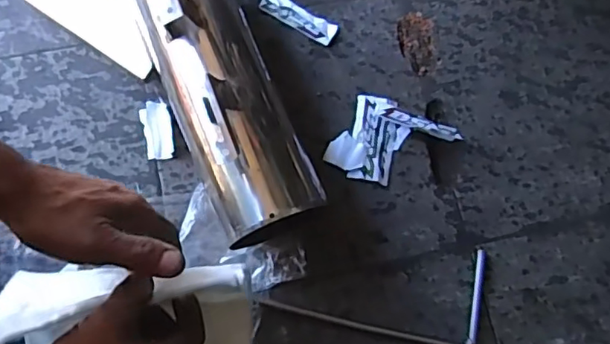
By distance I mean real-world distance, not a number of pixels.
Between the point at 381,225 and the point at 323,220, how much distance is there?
2.35 inches

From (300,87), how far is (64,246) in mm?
319

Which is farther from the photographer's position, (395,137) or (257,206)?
(395,137)

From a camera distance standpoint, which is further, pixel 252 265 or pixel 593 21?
pixel 593 21

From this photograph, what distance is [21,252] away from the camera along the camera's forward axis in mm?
553

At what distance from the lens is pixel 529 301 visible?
559 millimetres

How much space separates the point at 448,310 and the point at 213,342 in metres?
0.229

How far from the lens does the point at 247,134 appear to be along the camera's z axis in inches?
19.35

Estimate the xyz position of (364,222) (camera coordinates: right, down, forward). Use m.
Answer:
(0.061, 0.051, 0.576)

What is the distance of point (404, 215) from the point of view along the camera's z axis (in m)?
0.579

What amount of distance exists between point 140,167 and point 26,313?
0.186m

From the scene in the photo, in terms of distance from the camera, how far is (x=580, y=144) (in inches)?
23.62

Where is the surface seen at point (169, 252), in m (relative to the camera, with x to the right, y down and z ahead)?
(-0.094, 0.056, 0.388)

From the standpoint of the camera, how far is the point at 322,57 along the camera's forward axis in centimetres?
61.7

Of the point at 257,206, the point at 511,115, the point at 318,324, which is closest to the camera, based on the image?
the point at 257,206

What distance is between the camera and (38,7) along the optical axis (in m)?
0.608

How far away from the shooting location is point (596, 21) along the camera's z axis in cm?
63.5

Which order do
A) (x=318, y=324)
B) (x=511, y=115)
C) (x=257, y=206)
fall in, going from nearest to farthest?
(x=257, y=206)
(x=318, y=324)
(x=511, y=115)

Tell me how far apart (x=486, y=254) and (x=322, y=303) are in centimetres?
17.3

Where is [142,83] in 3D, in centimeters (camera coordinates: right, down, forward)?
(-17.3, -9.4, 60.1)

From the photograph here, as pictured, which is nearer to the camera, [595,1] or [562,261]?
[562,261]

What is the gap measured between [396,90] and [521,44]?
154 millimetres

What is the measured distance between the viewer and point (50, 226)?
0.364m
